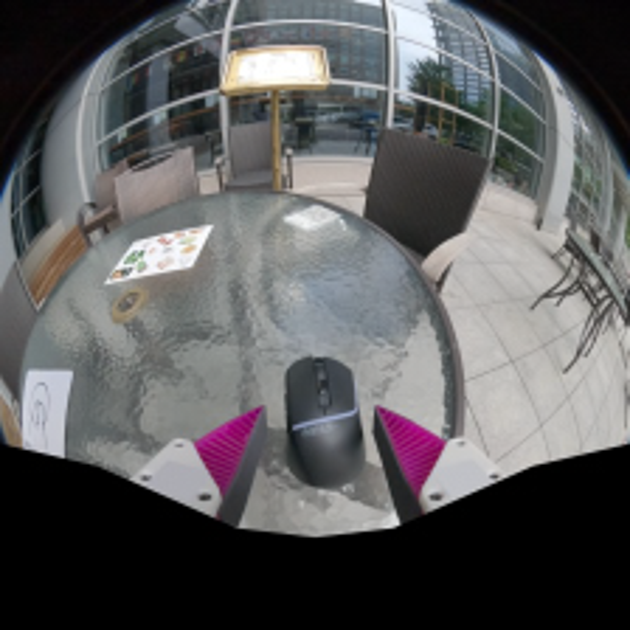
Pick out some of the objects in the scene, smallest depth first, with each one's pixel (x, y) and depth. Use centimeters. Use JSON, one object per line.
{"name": "black computer mouse", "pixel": [324, 431], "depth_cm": 16.1}
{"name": "black metal table", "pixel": [158, 361], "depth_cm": 23.8}
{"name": "round brass ring", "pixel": [130, 302], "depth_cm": 29.8}
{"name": "white paper", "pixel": [156, 254], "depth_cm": 39.2}
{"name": "white paper", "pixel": [310, 217], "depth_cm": 46.8}
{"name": "beige patio chair", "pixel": [442, 257], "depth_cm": 54.3}
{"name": "dark wicker chair", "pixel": [423, 192], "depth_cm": 84.3}
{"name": "dark wicker chair", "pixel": [153, 184], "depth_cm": 95.2}
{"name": "dark wicker chair", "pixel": [251, 144], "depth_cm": 186.9}
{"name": "black metal table", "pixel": [369, 133], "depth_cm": 227.6}

